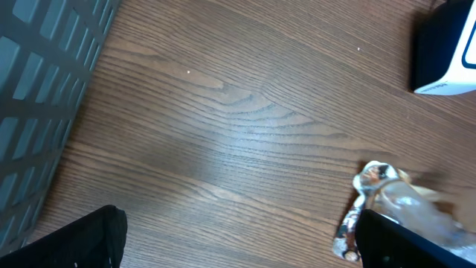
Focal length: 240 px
Question: How much should the hand move in the plane normal to the approach direction to point right at the grey basket near (53, 30) (centimeters)? A rough figure will do. Use signs: + is right and down.
Answer: (-10, -7)

Question: What is the projected distance from the fingertips to the grey basket near (53, 30) along the approach direction (centimeters)? A rough figure will do.
Answer: 8

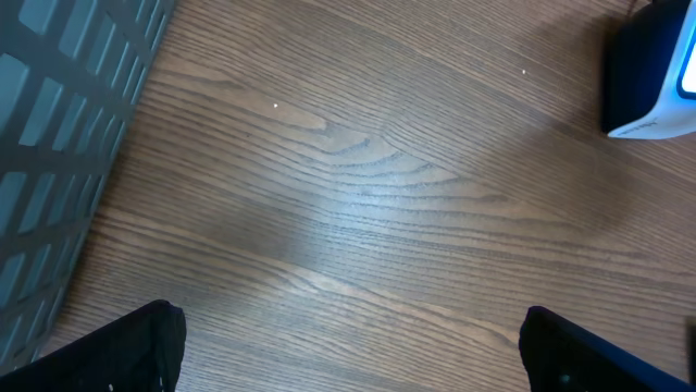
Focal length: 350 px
Question: How much should the hand move in the plane normal to the approach direction to point right at the grey basket near (78, 44) (centimeters)? A rough figure will do. Positive means right and down.
Answer: (-10, -7)

Question: What is the projected distance from the fingertips to the grey basket near (78, 44) along the approach direction (centimeters)? A rough figure will do.
Answer: 8

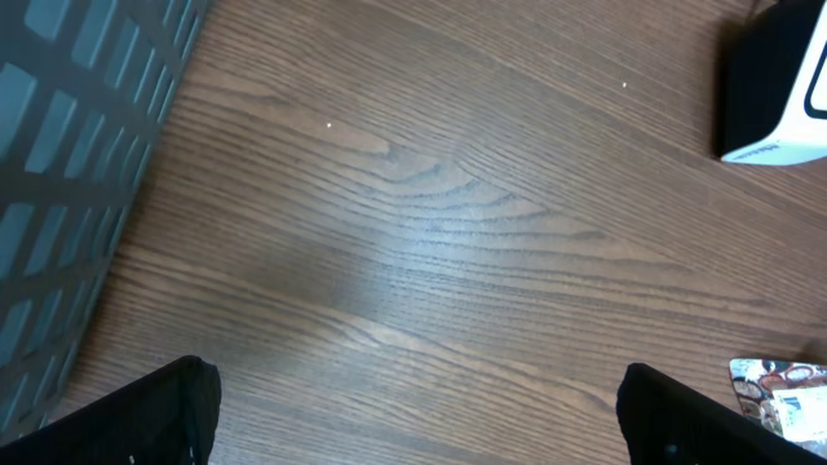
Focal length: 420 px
Question: How much should the hand move in the plane normal to the approach direction to point right at the grey basket near (93, 52) (centimeters)? A rough figure will do. Count right and down as positive.
Answer: (-10, -7)

Question: What is the projected distance from the fingertips to the grey basket near (93, 52) along the approach direction (centimeters)? A rough figure will do.
Answer: 8

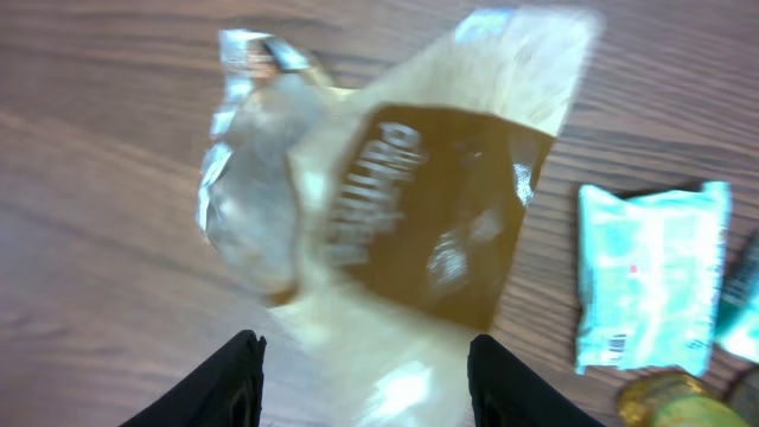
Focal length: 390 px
Question: What is the projected distance from the fingertips to the green wipes packet near (652, 236) along the approach direction (centimeters)? A rough figure will do.
Answer: 13

